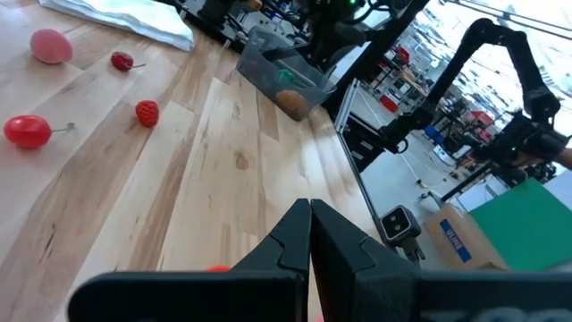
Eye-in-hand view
the red berry seen at 146,107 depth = 303 mm
the red berry seen at 146,107 lateral side = left
